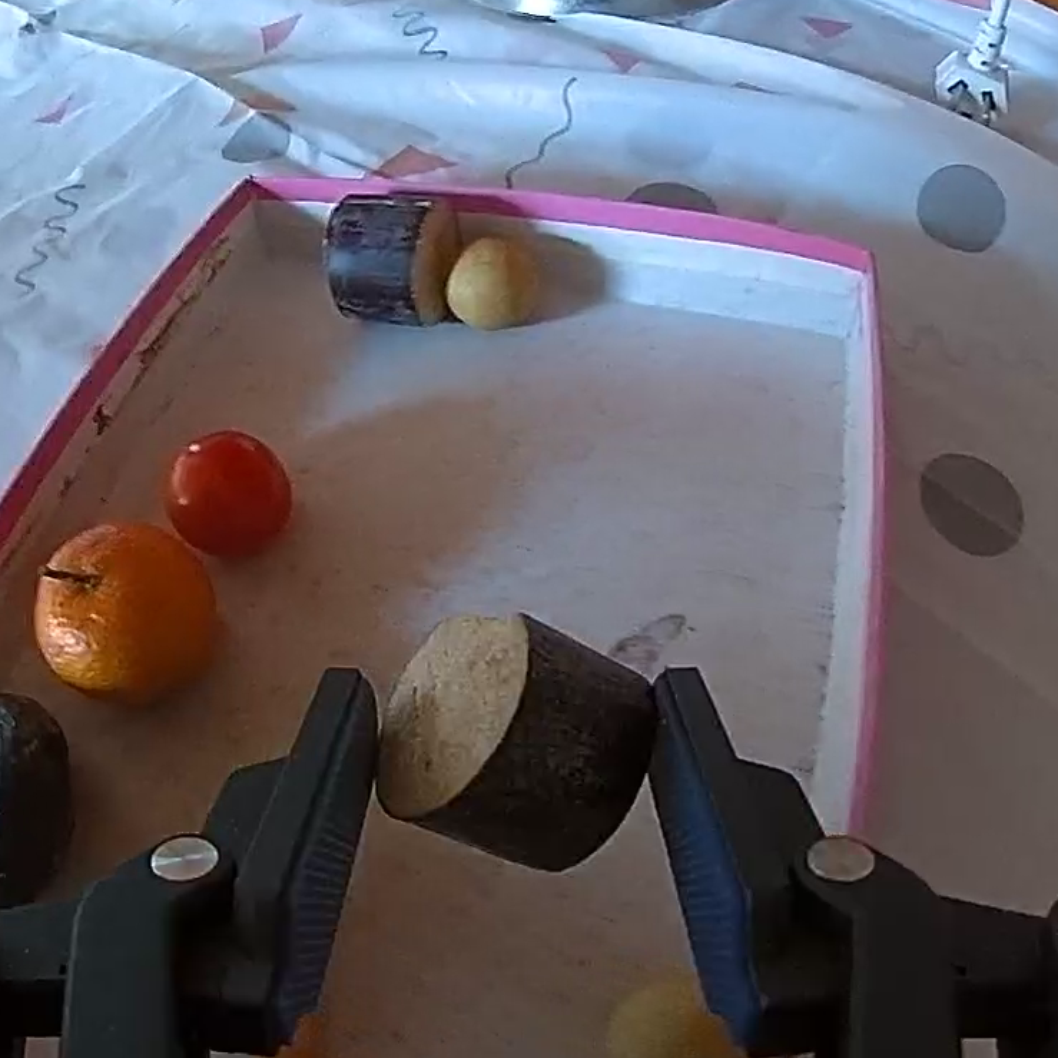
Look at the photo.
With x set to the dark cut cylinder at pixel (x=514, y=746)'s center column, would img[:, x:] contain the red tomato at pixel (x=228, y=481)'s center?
no
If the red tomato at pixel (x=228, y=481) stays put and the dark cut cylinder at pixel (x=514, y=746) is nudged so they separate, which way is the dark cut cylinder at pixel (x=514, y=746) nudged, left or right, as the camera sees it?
right
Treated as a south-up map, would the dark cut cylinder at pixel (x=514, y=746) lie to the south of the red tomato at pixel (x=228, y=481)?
no
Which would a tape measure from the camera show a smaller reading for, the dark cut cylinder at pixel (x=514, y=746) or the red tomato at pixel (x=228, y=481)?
the dark cut cylinder
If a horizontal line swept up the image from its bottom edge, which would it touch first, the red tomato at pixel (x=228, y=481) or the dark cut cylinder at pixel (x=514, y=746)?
the dark cut cylinder
